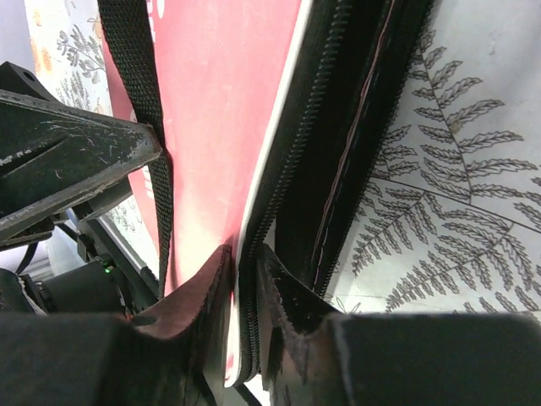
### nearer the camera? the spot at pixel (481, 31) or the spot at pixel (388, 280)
The spot at pixel (481, 31)

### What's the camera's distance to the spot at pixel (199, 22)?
119 millimeters

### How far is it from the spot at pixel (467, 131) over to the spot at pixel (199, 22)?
88 millimeters

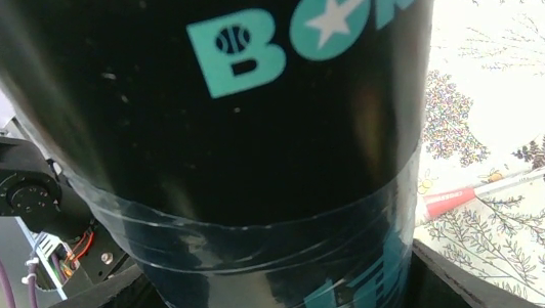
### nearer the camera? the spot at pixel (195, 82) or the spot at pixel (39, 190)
The spot at pixel (195, 82)

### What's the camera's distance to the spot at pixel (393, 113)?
60 millimeters

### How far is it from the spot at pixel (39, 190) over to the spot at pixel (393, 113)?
510 millimeters

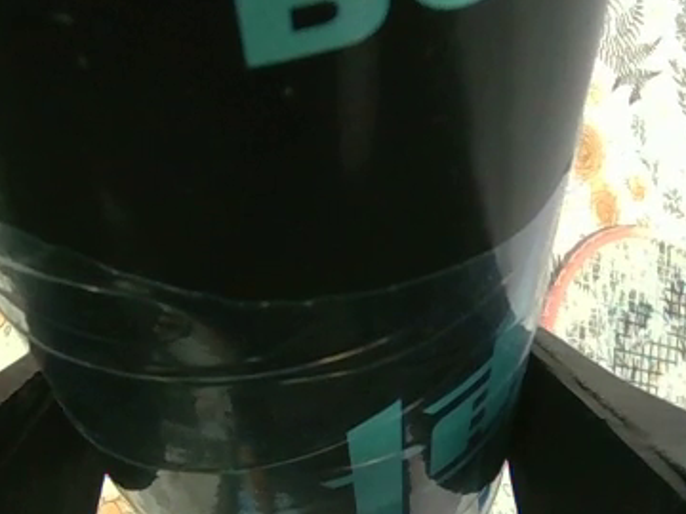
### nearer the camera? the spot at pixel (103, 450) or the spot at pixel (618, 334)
The spot at pixel (103, 450)

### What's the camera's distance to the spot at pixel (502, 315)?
85 millimeters

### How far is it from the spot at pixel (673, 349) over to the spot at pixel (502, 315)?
553 millimeters

